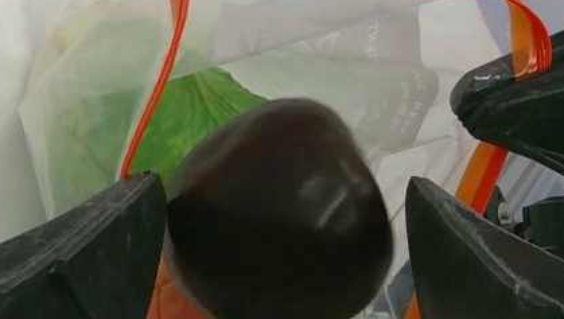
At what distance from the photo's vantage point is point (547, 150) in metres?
0.174

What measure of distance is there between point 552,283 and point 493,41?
0.724m

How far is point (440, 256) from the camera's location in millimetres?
110

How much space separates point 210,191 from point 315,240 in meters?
0.028

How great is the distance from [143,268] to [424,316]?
6.2 cm

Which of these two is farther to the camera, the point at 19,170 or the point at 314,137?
the point at 19,170

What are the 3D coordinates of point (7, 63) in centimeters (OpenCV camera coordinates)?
(-16.0, -5.6, 34.2)

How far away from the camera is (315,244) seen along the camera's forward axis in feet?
0.450

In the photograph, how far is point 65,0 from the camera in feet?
1.219

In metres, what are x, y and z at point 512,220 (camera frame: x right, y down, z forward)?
(0.216, 0.056, 0.544)

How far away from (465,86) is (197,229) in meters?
0.088

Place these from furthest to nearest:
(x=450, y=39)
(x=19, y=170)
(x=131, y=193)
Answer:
(x=450, y=39) → (x=19, y=170) → (x=131, y=193)

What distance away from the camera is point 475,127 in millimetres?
167

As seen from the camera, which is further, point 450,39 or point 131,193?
point 450,39

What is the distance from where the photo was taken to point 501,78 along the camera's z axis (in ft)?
0.547

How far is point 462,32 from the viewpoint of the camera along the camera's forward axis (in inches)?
27.27

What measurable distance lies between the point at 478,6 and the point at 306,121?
2.192ft

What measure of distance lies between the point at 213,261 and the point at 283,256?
0.060ft

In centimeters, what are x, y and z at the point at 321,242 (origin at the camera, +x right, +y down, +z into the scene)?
(0.9, 1.9, 13.7)

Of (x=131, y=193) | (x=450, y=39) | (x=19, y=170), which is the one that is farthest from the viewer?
(x=450, y=39)

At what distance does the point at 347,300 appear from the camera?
144 mm

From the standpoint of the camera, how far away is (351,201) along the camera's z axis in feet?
0.455
